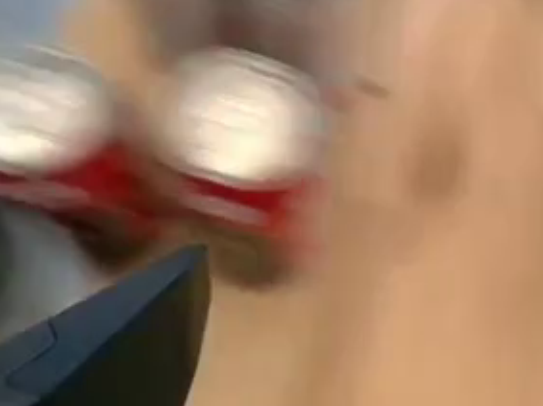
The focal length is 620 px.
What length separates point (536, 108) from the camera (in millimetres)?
523

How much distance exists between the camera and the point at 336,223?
49.1cm

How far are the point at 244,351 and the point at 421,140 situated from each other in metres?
0.223

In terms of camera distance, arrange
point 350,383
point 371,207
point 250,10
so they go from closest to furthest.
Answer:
point 250,10 → point 350,383 → point 371,207

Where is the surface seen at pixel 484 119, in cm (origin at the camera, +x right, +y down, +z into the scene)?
(18.5, -7.2, 52.0)

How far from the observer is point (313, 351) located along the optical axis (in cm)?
45.5

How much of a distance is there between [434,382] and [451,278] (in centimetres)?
7.8

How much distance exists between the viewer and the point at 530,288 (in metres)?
0.464

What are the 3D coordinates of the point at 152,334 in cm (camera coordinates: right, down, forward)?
(-1.5, 1.7, 8.6)

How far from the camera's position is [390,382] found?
44.4 cm

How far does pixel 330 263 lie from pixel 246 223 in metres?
0.260

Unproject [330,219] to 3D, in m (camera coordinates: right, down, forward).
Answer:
(0.048, 0.013, 0.493)

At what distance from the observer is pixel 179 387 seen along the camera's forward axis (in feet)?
0.318

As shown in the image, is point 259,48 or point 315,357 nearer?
point 259,48

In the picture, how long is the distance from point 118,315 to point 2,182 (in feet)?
0.548

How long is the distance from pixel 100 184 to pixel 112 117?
0.087 ft

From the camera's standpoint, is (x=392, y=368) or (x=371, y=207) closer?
(x=392, y=368)

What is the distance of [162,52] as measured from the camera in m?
0.315

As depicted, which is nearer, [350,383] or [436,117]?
[350,383]

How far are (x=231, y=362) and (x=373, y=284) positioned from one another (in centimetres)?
11.8

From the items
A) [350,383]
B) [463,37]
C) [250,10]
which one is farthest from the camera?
[463,37]

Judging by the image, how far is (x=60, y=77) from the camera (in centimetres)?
22.9

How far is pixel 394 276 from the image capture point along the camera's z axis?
47.3 centimetres
